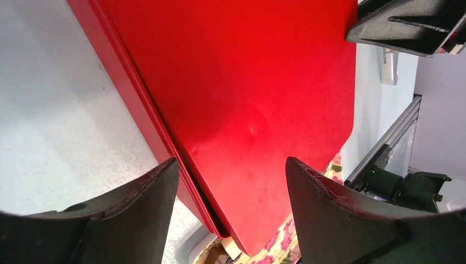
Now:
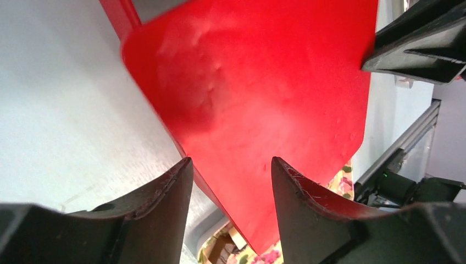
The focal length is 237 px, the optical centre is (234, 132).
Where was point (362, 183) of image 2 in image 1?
[351, 181]
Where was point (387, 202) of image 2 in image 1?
[375, 197]
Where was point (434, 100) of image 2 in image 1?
[415, 95]
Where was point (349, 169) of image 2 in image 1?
[339, 169]
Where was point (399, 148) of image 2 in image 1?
[385, 144]
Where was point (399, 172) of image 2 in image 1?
[385, 168]
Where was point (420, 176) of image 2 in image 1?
[404, 170]
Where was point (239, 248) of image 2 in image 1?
[233, 259]
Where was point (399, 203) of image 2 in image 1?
[387, 199]
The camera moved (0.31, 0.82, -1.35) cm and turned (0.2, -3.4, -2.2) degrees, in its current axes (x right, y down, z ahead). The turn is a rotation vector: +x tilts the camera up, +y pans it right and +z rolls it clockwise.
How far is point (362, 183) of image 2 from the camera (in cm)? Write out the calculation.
Match in image 1: (351, 181)
Lens distortion: small
With the camera's turn undone = (351, 181) rotated by (-0.2, 3.4, 2.2) degrees = (367, 188)
Disparity in x = 367 - 362 = 5 px, too small to triangulate
Depth by eye ~ 50.1 cm
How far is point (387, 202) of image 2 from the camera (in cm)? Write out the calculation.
Match in image 1: (375, 197)
Lens distortion: small
With the camera's turn undone = (375, 197) rotated by (-0.2, 3.4, 2.2) degrees = (392, 206)
Disparity in x = 392 - 387 = 5 px, too small to triangulate
Depth by eye ~ 52.8 cm
